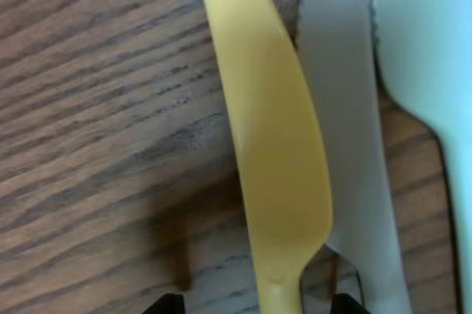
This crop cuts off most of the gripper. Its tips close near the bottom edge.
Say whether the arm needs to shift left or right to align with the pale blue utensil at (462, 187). right
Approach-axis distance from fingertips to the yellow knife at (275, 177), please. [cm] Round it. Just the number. 1
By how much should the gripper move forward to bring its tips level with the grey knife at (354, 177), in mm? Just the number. 11
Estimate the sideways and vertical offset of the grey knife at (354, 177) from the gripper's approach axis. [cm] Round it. right by 3, then up by 4
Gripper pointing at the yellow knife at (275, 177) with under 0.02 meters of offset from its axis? no
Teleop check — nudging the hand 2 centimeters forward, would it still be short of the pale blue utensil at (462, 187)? no
